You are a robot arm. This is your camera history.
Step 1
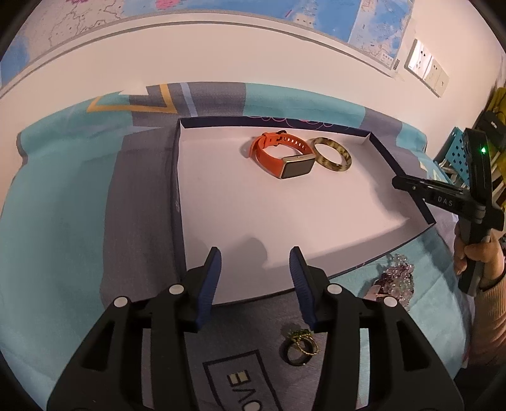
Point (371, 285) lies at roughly 15 centimetres from the camera.
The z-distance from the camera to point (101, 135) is 21 centimetres.
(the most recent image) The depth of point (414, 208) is 21 centimetres.
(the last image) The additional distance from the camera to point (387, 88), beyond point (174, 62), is 10 centimetres.
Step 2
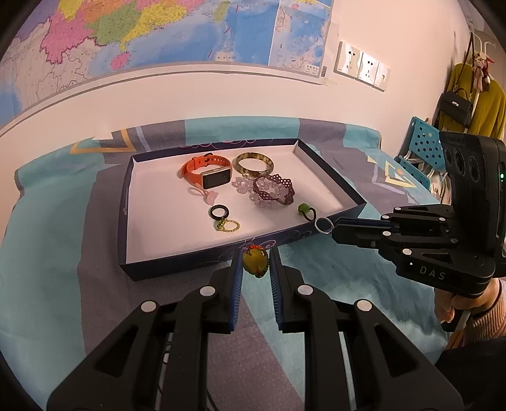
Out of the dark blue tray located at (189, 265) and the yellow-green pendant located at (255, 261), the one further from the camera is the dark blue tray.
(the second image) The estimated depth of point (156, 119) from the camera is 30 centimetres.
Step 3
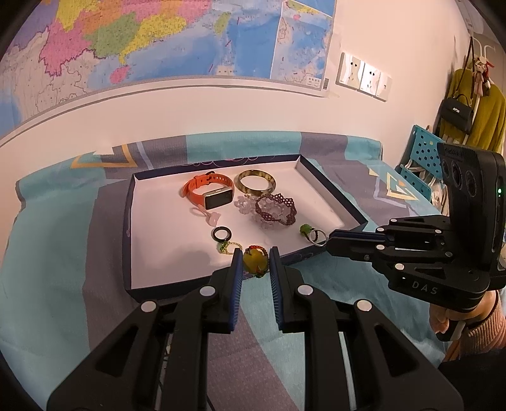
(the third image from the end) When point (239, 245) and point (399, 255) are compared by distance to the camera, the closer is point (239, 245).
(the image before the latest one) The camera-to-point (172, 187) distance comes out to 25 centimetres.
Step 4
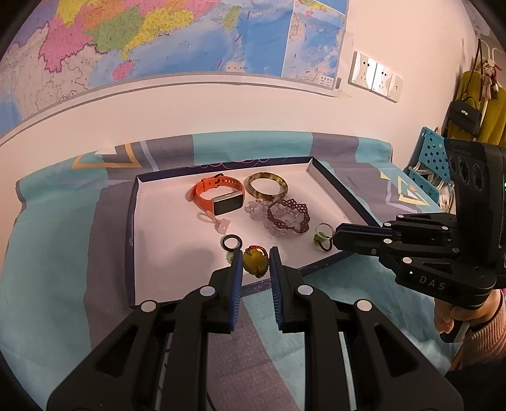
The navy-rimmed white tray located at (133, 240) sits 17 centimetres from the camera.
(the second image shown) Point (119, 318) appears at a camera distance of 12 centimetres.
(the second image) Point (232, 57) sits 28 centimetres from the camera.
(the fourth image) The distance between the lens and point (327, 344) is 5 centimetres.
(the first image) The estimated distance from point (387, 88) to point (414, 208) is 28 centimetres.
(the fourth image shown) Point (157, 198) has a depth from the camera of 25 centimetres.
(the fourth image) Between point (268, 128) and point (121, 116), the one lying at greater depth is point (268, 128).
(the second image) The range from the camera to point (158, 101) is 28 centimetres.
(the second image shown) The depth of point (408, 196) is 33 centimetres.
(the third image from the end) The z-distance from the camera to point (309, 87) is 38 centimetres.
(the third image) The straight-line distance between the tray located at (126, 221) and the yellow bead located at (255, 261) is 16 centimetres.
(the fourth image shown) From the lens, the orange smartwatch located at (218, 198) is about 23 centimetres away.
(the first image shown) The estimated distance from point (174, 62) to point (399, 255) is 37 centimetres.
